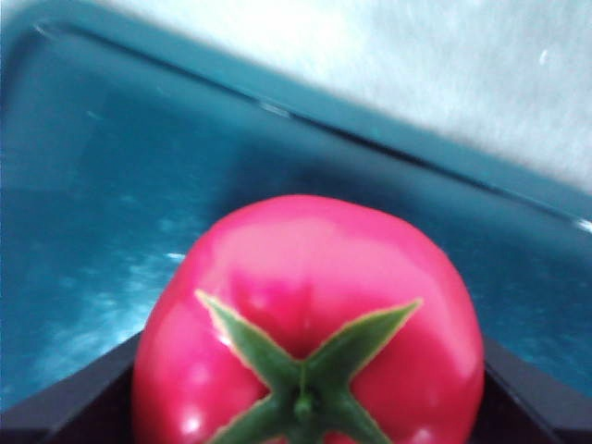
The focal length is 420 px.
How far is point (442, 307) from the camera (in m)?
0.075
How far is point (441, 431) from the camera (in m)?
0.071
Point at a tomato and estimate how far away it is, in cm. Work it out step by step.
Pixel: (292, 268)
Edges: (148, 319), (475, 319)
Size in pixels = 475 - 148 = 327 px
True size ≈ 6.4 cm
Depth = focal length · true size / size in pixels = 420 · 6.4 / 327 = 8.2 cm
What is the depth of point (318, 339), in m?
0.072
